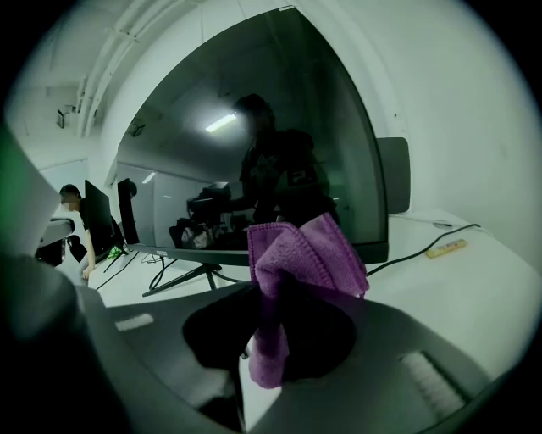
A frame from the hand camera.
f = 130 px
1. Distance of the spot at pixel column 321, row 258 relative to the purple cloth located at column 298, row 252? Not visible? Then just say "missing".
Around 1.7 centimeters
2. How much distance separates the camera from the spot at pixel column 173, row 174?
Around 14.6 centimeters
